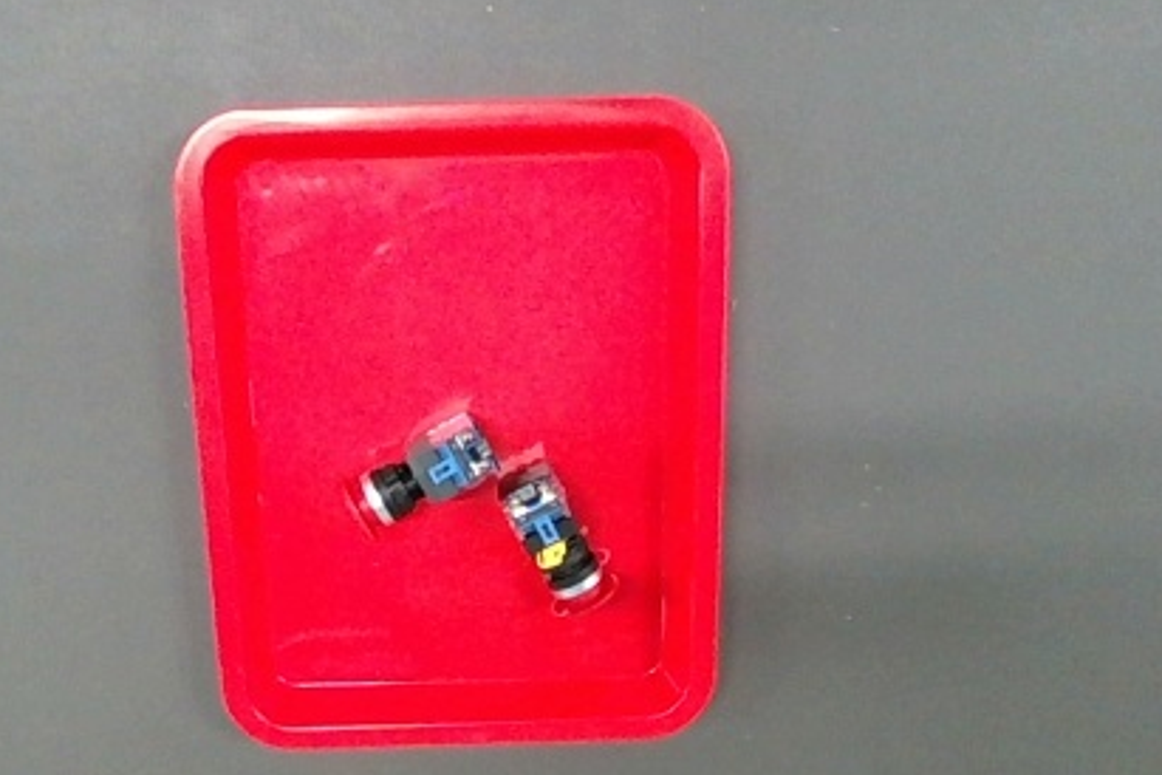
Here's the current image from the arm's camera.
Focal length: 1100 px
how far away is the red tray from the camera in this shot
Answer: 55.3 cm
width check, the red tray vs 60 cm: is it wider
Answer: no
